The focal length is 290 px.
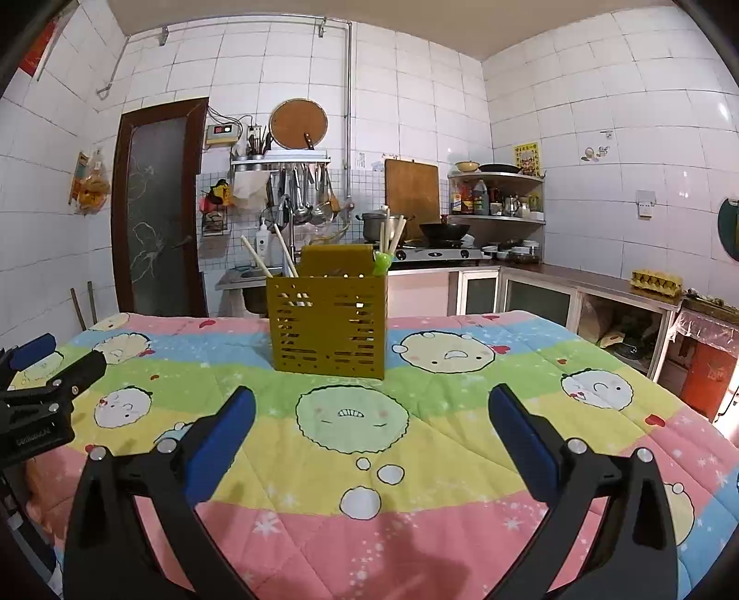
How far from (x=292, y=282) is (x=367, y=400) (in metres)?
0.166

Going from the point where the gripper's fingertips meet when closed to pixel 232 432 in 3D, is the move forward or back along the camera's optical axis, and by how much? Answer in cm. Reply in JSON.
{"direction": "back", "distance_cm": 4.4}

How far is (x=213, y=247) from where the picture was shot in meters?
1.492

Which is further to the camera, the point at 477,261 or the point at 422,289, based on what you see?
the point at 477,261

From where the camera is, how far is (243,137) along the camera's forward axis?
4.517 ft

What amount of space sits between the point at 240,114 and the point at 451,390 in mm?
1867

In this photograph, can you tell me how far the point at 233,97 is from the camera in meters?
1.290

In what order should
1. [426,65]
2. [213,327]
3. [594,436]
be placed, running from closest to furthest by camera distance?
[594,436] → [213,327] → [426,65]

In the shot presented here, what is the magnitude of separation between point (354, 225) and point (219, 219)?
83.1 centimetres

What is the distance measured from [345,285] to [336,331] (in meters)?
0.059

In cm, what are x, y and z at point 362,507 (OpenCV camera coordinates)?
(-0.6, 14.3, 16.1)

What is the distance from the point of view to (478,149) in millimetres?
2051

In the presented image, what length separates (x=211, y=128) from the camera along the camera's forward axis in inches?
50.00

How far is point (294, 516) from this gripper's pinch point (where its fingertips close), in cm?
12.5

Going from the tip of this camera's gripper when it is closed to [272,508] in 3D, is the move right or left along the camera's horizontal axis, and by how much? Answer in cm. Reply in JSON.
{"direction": "left", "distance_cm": 7.1}

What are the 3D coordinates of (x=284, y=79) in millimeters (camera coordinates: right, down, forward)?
(-562, -1468, 1374)

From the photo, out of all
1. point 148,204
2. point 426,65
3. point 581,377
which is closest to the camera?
point 581,377

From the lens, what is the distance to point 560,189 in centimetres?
158.5

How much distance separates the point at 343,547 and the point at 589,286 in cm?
142.8

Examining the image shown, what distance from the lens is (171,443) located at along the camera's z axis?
0.200 ft

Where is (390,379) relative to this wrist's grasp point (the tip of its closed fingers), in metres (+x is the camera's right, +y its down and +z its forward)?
(0.024, 0.058, 0.217)

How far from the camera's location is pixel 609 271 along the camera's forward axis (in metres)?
1.337

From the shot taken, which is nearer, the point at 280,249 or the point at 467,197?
the point at 280,249

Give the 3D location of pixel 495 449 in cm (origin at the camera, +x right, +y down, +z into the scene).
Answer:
(10.9, 12.7, 20.6)

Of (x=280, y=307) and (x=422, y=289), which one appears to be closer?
(x=280, y=307)

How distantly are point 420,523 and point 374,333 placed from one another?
23.0cm

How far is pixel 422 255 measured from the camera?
1446 mm
